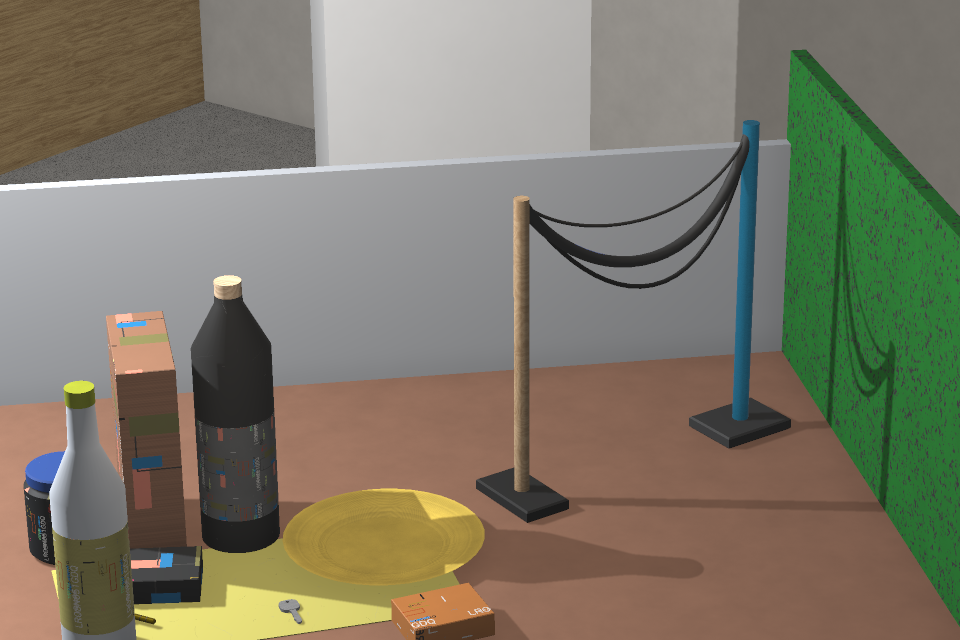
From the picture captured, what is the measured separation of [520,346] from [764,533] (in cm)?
34.8

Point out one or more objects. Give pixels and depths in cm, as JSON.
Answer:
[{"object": "box", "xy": [443, 615], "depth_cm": 254.2}]

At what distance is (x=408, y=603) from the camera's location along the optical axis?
2.566 m

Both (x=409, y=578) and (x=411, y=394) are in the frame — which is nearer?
(x=409, y=578)

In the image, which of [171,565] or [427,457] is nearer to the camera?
[171,565]

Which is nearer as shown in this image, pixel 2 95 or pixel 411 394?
pixel 411 394

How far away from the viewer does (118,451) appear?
2.726 meters

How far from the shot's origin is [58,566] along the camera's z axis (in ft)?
8.119

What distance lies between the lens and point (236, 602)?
8.612 ft

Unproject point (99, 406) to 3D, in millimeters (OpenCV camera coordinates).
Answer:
(-480, 109, 3080)

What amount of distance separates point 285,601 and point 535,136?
1.480m

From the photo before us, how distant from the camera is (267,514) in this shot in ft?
8.935

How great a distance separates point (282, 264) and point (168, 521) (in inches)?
19.45

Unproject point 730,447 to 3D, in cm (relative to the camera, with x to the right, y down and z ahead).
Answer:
(30.3, 15.4, 295.4)

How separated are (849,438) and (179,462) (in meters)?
0.818

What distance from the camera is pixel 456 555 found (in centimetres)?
269.1

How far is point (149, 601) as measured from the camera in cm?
262.2

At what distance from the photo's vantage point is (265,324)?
3.094 m
